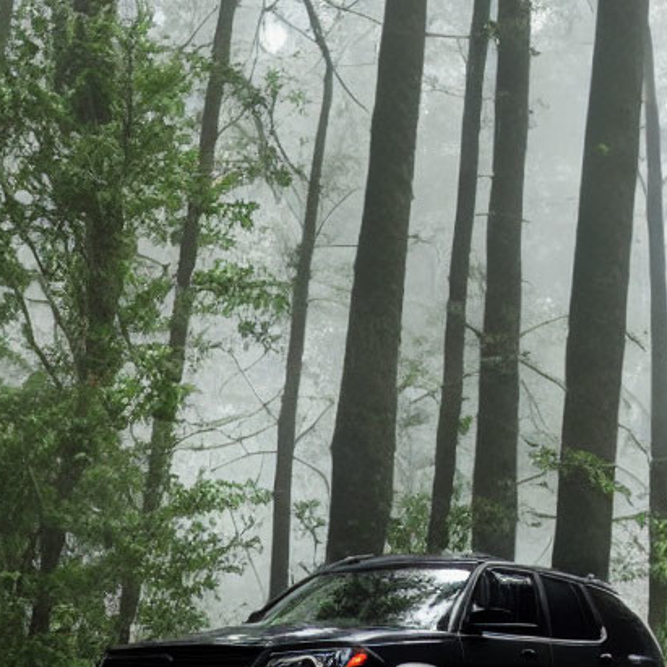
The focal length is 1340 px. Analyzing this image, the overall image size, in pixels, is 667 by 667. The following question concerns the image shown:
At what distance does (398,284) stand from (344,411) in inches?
63.1

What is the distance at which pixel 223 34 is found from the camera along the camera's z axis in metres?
21.8

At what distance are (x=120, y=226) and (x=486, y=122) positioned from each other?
1183 inches

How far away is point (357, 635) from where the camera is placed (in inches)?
296

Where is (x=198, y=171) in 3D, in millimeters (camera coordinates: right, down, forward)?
(-1360, -1641, 13549)

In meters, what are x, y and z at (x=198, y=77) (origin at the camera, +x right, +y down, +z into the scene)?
(-1.31, -2.50, 13.06)

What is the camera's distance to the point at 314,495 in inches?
2967

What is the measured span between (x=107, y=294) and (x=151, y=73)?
2.03 meters

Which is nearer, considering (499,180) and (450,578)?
(450,578)

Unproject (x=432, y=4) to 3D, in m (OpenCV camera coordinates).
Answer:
(4.12, -13.71, 55.29)

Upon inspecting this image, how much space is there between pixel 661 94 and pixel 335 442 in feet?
166

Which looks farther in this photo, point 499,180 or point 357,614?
point 499,180

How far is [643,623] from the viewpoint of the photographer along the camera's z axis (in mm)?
10273

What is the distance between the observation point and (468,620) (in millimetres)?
8243

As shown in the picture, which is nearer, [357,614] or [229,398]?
[357,614]

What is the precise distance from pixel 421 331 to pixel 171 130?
39510mm

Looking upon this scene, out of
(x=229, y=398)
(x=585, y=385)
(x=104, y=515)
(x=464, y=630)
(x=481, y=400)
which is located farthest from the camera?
(x=229, y=398)

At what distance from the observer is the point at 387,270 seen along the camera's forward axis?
48.6 feet

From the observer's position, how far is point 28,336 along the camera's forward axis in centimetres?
1168

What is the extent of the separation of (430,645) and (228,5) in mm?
16525

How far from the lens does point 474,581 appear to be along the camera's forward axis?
28.1ft

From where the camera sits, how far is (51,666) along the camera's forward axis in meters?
11.5

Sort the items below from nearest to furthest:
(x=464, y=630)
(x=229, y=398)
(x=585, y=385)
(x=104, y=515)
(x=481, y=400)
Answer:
(x=464, y=630), (x=104, y=515), (x=585, y=385), (x=481, y=400), (x=229, y=398)
